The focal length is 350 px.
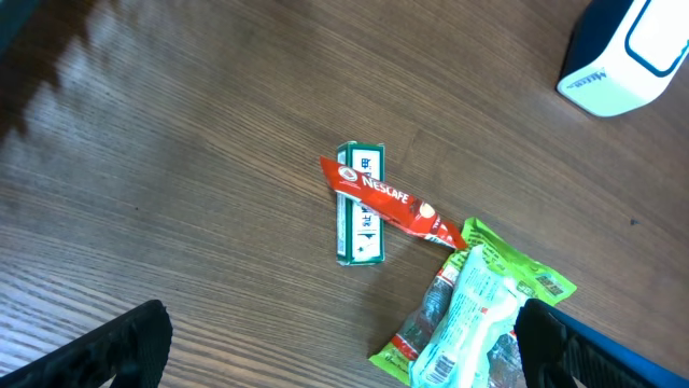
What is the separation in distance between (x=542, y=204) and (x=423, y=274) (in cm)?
16.1

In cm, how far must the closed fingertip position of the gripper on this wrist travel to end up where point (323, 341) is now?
21.3

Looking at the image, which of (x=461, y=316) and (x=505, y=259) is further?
(x=505, y=259)

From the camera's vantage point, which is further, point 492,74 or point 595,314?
point 595,314

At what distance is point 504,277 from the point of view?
29.5cm

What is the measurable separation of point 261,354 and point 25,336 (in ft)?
0.501

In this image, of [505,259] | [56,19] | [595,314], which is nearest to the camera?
[56,19]

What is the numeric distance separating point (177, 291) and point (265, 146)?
12.7 centimetres

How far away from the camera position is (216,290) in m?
0.264

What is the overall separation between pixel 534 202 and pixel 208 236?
1.059ft

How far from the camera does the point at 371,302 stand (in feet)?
0.997

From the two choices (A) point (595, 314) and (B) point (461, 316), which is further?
(A) point (595, 314)

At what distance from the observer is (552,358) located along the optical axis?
0.080m

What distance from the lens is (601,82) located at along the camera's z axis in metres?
0.348

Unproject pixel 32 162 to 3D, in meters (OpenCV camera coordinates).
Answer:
(-0.207, -0.022, 0.229)

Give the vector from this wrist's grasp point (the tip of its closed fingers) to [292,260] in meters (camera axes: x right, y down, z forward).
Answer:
(-0.042, 0.019, 0.188)

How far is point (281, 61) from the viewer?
28.6 centimetres

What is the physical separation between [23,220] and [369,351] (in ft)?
0.891

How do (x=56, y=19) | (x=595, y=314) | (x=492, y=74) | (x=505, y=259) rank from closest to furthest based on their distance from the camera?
(x=56, y=19) < (x=505, y=259) < (x=492, y=74) < (x=595, y=314)

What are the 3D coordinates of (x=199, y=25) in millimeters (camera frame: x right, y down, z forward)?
(-112, -130, 266)

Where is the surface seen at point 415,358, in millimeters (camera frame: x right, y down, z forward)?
(58, 138, 294)

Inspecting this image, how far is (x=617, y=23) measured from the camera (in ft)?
1.078

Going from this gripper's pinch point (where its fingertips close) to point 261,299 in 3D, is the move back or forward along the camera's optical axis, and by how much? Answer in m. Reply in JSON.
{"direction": "forward", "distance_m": 0.178}

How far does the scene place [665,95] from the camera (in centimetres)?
44.9

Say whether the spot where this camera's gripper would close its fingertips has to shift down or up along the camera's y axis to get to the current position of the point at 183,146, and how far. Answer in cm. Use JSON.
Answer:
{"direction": "up", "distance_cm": 7.0}

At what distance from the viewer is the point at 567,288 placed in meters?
0.345

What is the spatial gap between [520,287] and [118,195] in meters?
0.344
